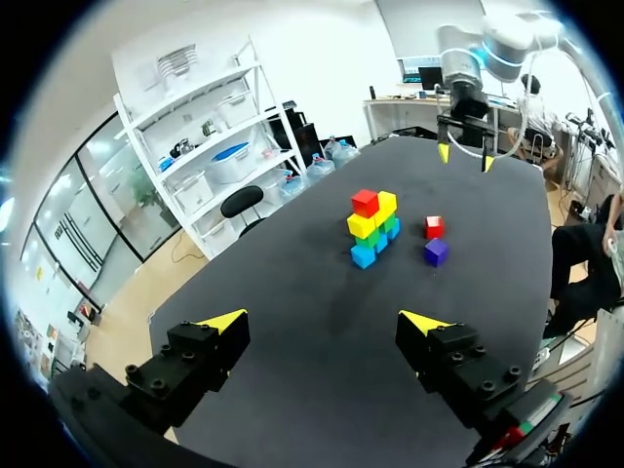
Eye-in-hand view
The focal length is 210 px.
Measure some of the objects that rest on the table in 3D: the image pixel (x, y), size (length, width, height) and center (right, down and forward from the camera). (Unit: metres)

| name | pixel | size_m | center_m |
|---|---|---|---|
| purple cube | [436, 252] | [0.034, 0.032, 0.031] | [0.204, 0.034, 0.295] |

